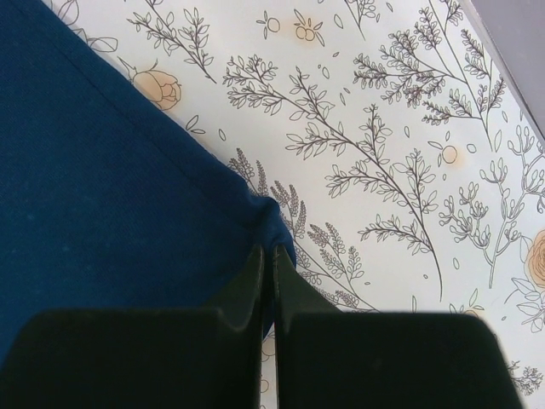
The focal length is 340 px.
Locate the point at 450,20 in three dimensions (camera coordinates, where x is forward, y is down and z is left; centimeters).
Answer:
(16.3, -9.3, -8.8)

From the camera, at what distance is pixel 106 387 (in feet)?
0.10

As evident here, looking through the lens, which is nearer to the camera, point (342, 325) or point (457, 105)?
point (342, 325)

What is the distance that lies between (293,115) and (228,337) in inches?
4.88

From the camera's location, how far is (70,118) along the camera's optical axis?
0.434 feet

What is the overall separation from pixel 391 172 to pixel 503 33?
94 mm

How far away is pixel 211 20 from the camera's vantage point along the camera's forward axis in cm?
13.9

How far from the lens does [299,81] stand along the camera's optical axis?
0.15m

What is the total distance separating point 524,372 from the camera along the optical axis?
0.658 ft

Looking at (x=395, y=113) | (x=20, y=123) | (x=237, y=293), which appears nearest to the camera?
(x=237, y=293)

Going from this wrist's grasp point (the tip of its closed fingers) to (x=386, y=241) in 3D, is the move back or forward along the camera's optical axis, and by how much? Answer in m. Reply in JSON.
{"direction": "forward", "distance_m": 0.020}

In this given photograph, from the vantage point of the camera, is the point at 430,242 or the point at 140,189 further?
the point at 430,242

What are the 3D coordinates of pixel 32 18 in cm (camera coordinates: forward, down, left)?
(12.3, -7.0, 8.9)

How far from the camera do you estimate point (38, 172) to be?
0.437 feet

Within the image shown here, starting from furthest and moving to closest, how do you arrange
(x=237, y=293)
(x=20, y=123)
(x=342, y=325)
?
(x=20, y=123)
(x=237, y=293)
(x=342, y=325)

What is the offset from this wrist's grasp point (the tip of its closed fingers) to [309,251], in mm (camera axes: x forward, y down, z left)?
(11, 2, -19)

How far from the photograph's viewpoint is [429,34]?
6.36 inches

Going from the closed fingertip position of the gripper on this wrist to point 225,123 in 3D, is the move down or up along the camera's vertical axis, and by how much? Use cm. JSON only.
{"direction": "up", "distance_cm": 5.6}

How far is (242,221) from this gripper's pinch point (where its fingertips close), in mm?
19

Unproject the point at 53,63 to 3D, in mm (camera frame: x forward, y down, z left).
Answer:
(128, -56, 85)

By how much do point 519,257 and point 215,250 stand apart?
0.17 m

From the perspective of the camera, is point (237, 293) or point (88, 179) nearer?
point (237, 293)

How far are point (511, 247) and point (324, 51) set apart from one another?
0.494 feet

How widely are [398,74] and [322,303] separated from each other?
12.6cm

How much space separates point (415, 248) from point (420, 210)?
0.066ft

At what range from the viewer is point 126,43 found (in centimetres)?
13.2

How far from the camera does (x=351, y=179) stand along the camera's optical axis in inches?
6.33
